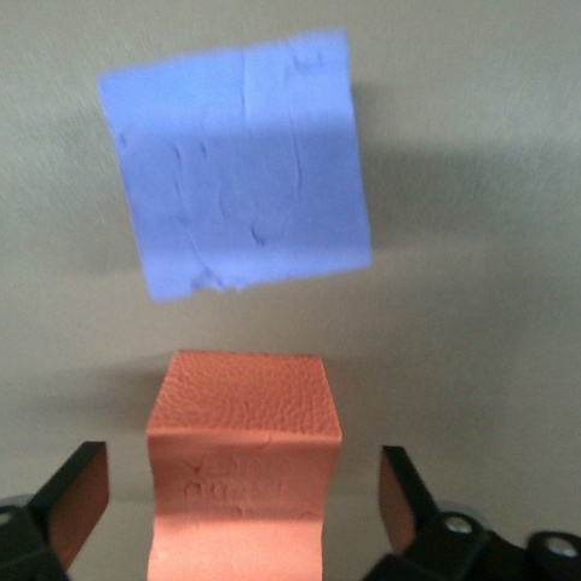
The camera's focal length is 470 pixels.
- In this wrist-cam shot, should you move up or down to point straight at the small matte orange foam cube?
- up
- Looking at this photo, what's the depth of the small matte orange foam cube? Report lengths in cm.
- 14.0 centimeters
